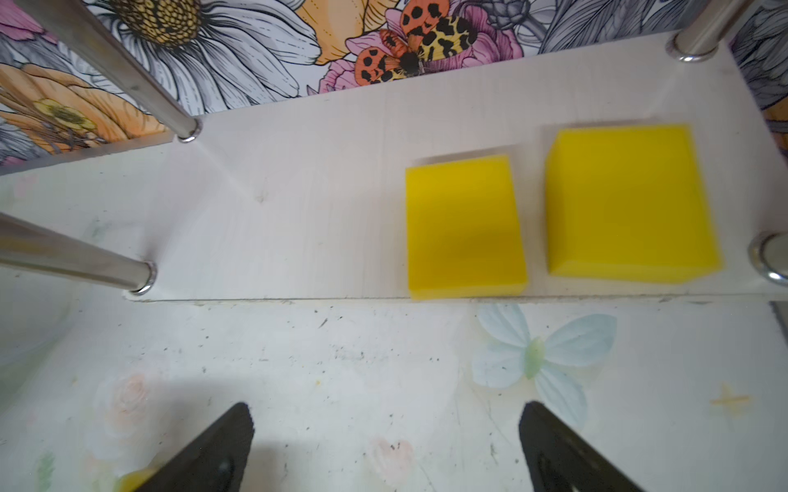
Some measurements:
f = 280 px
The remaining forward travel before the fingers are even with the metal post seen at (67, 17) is 0.19 metres.
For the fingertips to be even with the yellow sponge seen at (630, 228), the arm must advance 0.09 metres.
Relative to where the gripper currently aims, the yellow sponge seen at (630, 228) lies 0.14 metres to the right and 0.03 metres up.
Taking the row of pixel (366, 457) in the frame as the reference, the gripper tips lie above it.
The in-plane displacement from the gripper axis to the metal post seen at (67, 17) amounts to 0.24 metres to the left and 0.14 metres up.
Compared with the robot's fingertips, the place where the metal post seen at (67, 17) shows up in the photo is higher.
